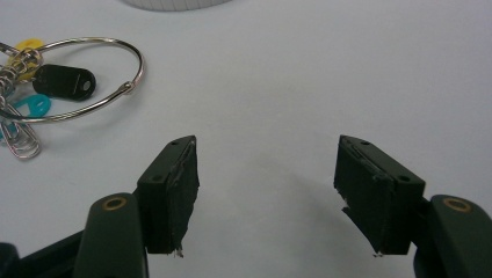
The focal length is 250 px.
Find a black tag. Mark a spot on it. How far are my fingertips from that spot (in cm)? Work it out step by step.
Where the fingertips would meet: at (265, 158), depth: about 11.2 cm
Black tag: at (64, 82), depth: about 16.4 cm
Ahead = object depth - fingertip depth = 16.4 - 11.2 = 5.2 cm
Right of the fingertips: about -12.7 cm
Down from the fingertips: about -4.6 cm
Straight-line distance = sqrt(ahead^2 + right^2 + down^2) = sqrt(5.2^2 + (-12.7)^2 + (-4.6)^2) = 14.5 cm
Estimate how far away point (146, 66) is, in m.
0.174
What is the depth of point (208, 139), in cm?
14.1
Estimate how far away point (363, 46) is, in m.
0.170
